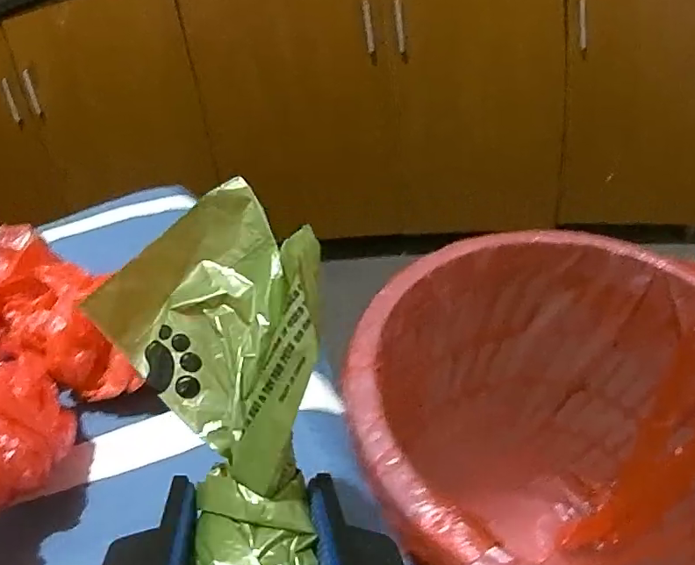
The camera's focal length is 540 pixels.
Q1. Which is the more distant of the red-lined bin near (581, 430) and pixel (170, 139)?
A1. pixel (170, 139)

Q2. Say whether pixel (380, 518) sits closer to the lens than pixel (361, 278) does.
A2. yes

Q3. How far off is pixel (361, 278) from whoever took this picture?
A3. 120.8 cm

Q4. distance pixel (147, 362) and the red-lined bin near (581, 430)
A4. 41.1 cm

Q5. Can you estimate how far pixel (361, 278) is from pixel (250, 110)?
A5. 43.6 cm

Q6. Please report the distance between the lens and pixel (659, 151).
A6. 109.9 cm

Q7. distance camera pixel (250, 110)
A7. 104.7 cm

